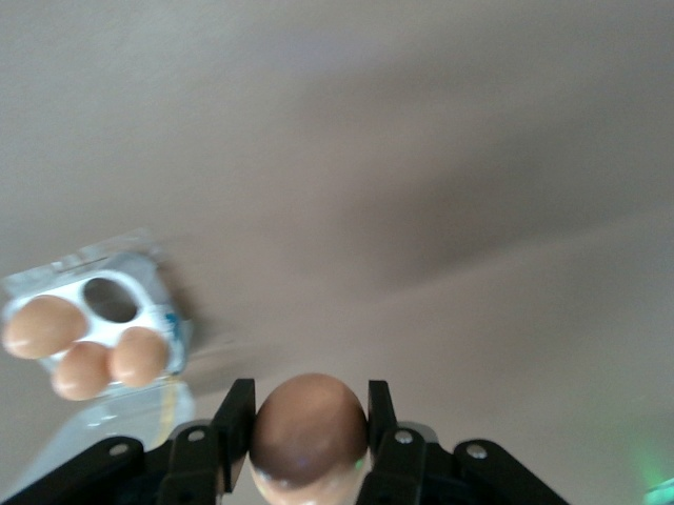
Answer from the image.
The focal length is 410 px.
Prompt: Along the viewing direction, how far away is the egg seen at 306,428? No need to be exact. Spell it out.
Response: Five inches

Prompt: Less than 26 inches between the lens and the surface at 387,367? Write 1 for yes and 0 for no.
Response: 1

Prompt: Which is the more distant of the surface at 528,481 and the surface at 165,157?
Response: The surface at 165,157

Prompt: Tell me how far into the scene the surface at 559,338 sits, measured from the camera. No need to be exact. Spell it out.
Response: Fourteen inches

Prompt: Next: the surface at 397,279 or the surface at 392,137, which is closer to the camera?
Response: The surface at 392,137

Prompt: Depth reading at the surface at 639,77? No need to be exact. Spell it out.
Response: Ten inches

